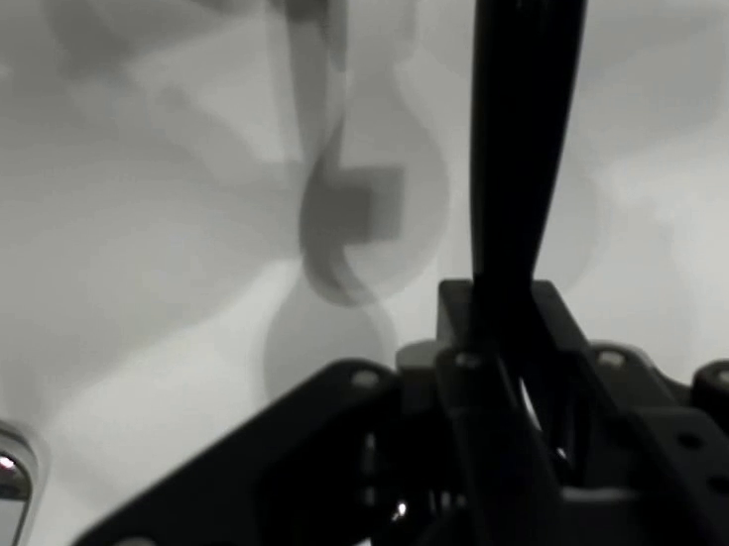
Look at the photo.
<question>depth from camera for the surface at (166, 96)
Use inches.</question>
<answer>8.6 in</answer>
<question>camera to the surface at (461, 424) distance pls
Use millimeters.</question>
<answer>102 mm</answer>
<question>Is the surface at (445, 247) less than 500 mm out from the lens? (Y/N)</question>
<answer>Y</answer>
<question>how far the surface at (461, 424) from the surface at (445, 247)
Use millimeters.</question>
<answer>169 mm</answer>
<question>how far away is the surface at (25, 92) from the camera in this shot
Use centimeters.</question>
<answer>20.7 cm</answer>
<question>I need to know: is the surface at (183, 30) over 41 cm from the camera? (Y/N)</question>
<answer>N</answer>
